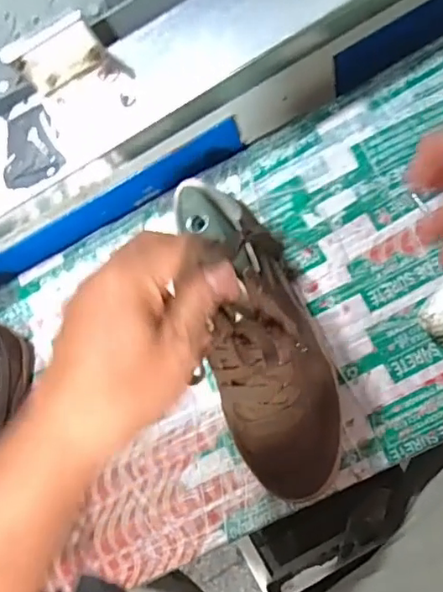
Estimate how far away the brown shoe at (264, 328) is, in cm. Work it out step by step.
Edge pixels: (200, 180), (295, 502)
Real span across the view ≈ 27.0 cm
Span in the image = √((295 - 200)² + (502 - 180)²) = 336 px
Focal length ≈ 560 px
Depth = focal length × real span / span in the image = 560 × 27.0 / 336 = 45.0 cm
